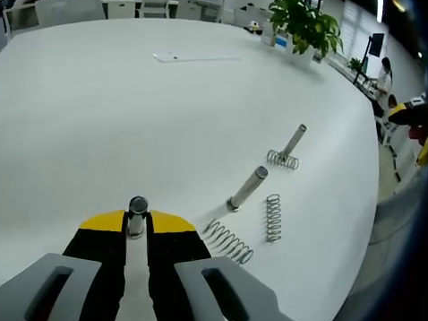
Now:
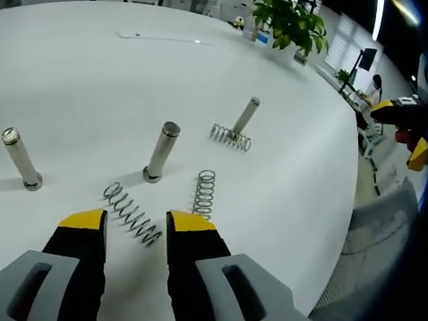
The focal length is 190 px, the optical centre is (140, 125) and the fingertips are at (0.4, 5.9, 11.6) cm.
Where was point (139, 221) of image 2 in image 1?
[237, 248]
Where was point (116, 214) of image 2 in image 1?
[216, 245]
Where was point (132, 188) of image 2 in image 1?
[222, 219]
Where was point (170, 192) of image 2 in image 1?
[247, 217]
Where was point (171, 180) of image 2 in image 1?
[247, 207]
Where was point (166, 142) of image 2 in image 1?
[255, 182]
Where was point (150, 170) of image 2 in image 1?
[234, 202]
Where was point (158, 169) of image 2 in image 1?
[241, 201]
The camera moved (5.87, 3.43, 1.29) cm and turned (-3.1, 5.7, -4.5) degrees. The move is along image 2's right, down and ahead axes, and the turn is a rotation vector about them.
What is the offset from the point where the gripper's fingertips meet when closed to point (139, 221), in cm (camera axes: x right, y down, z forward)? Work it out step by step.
In image 1: (237, 248)
Lens distortion: too large to triangulate
Depth ≈ 12.8 cm
Right of the camera ≈ -0.1 cm
Down from the camera ≈ 7.1 cm
From the fingertips = (right, down, depth) − fingertips = (-0.1, 7.1, 12.8) − (0.4, 5.9, 11.6) = (-0.5, 1.2, 1.2) cm
Between the fingers? maybe
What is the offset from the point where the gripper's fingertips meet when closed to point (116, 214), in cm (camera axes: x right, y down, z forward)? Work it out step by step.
In image 1: (216, 245)
Lens distortion: too large to triangulate
Depth ≈ 12.8 cm
Right of the camera ≈ -1.7 cm
Down from the camera ≈ 6.6 cm
From the fingertips = (right, down, depth) − fingertips = (-1.7, 6.6, 12.8) − (0.4, 5.9, 11.6) = (-2.1, 0.7, 1.2) cm
Between the fingers? maybe
